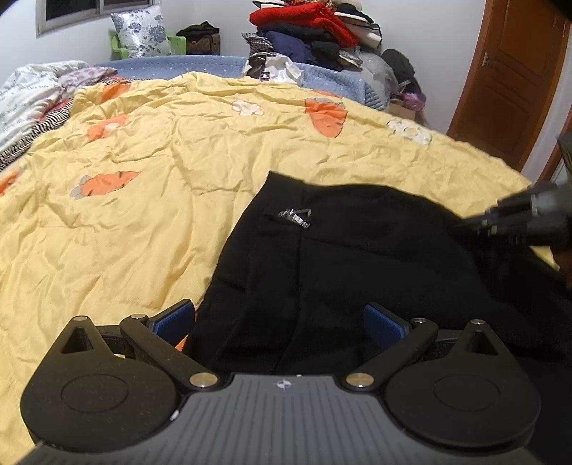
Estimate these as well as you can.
the spot at pixel x=466, y=306 depth (from camera) (m): 0.189
measured depth of the spot at pixel x=304, y=102 (m): 0.499
camera-to-spot at pixel x=160, y=166 distance (m): 0.303
farther from viewpoint the spot at pixel x=301, y=258 vs the spot at pixel x=394, y=204: spot at pixel x=394, y=204
